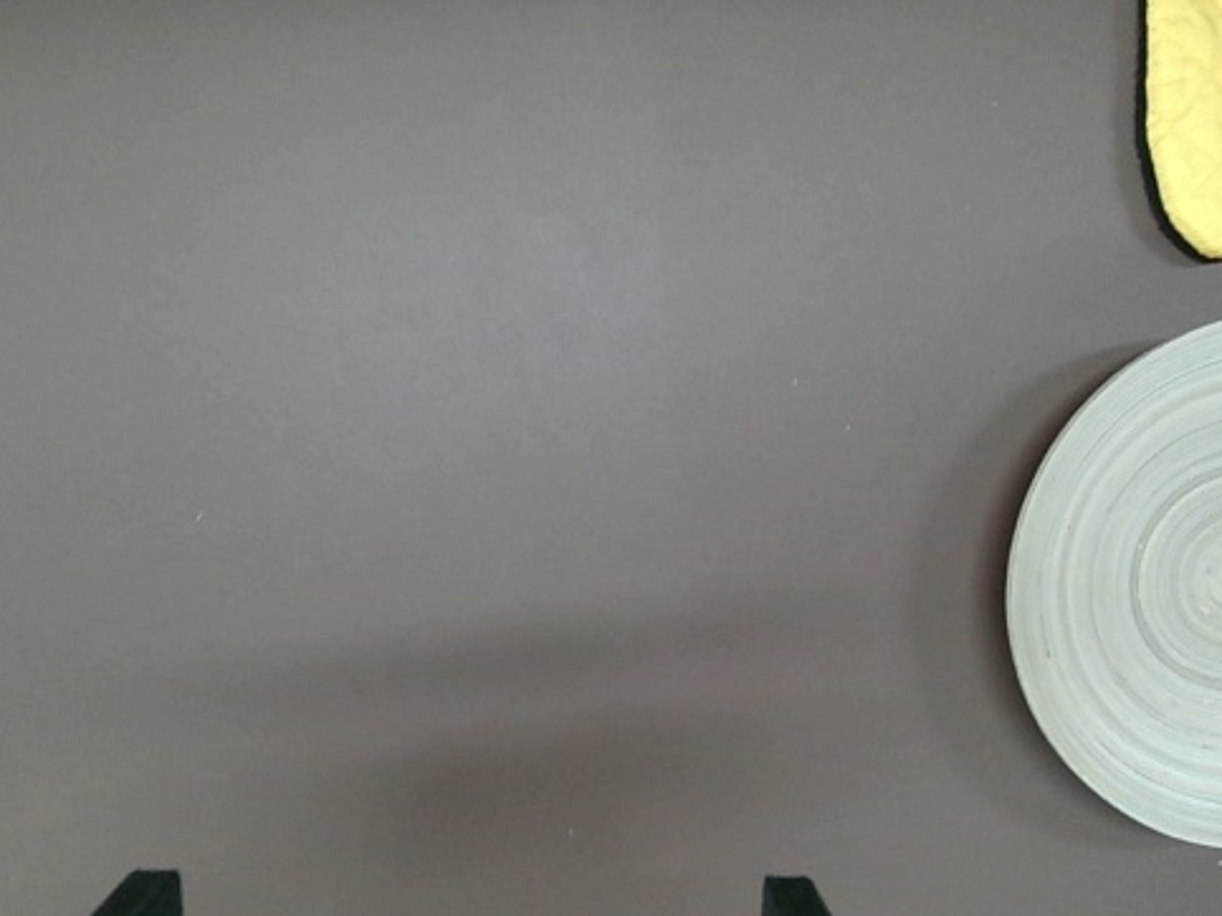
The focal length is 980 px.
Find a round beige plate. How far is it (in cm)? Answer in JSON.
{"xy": [1175, 563], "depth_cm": 54.7}
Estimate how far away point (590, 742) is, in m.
0.566
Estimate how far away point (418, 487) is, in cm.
55.2
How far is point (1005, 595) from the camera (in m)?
0.544
